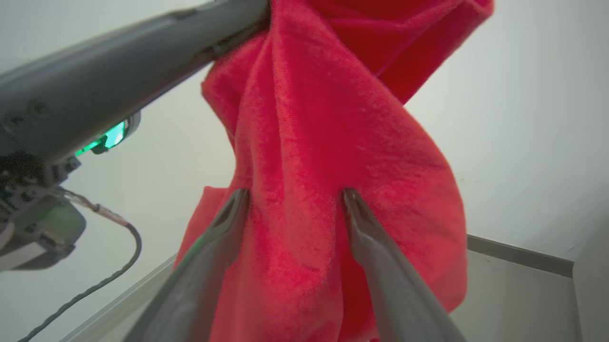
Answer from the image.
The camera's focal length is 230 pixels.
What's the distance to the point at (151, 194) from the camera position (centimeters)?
64.1 cm
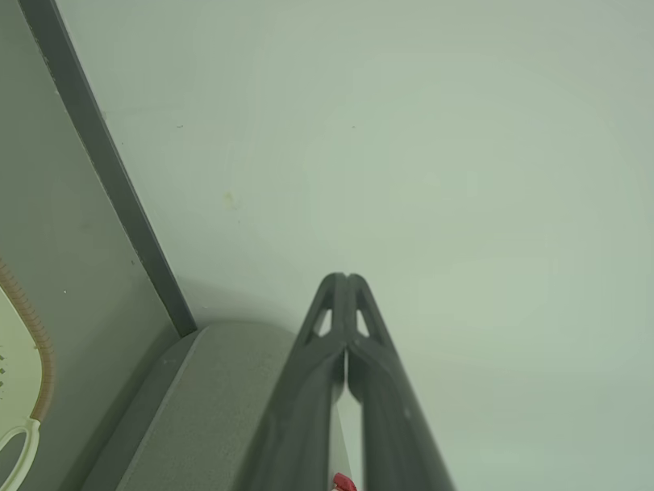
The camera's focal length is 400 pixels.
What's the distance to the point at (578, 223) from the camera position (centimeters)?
37.8 cm
